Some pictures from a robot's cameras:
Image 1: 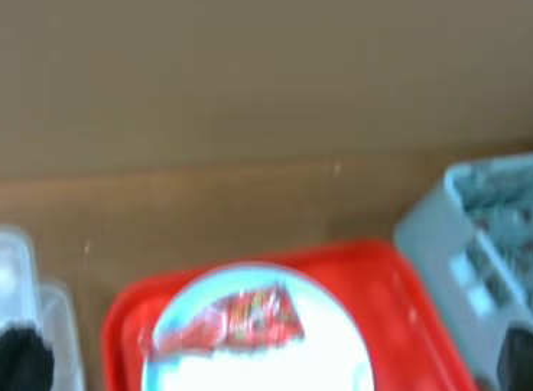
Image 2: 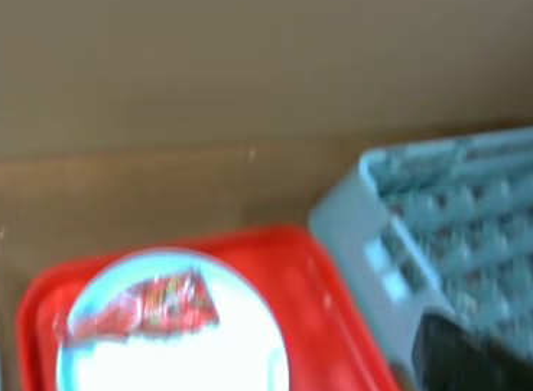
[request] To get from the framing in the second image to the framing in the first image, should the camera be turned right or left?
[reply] Left
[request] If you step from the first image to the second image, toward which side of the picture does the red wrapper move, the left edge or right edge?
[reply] Left edge
